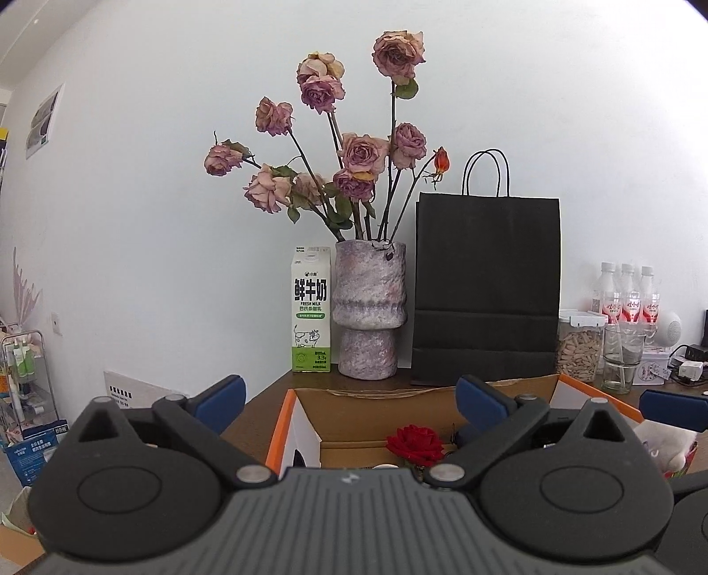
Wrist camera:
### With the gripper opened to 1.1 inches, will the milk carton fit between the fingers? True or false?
false

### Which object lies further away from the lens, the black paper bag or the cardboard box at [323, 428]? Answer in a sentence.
Of the black paper bag and the cardboard box at [323, 428], the more distant from the viewpoint is the black paper bag.

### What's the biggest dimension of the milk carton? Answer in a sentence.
The actual length of the milk carton is close to 9.1 inches.

